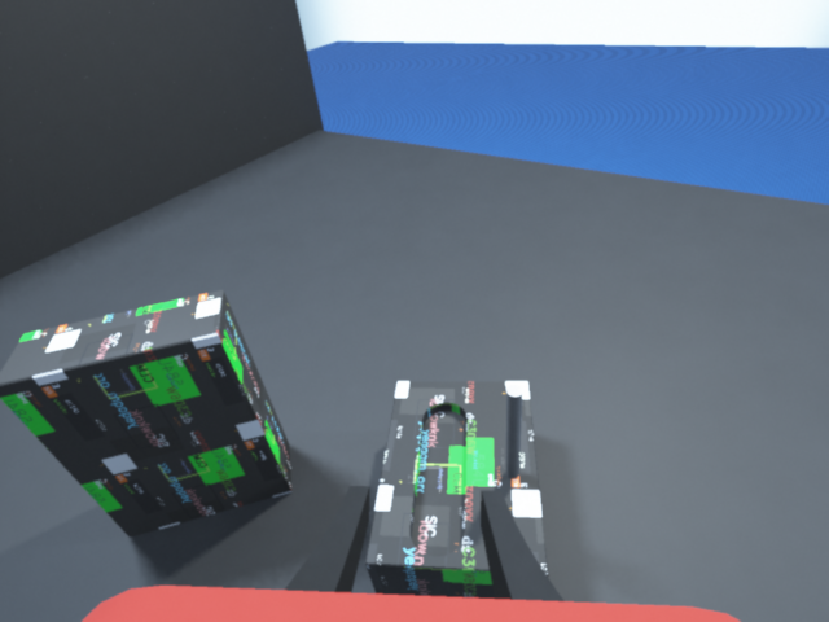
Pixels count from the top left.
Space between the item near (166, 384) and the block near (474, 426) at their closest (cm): 7
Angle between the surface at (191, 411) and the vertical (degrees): 0
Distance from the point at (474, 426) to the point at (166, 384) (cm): 17
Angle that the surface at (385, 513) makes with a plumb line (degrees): 90
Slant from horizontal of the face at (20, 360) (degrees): 0
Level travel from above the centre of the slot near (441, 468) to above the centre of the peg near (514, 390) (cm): 4
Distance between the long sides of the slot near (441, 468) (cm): 3
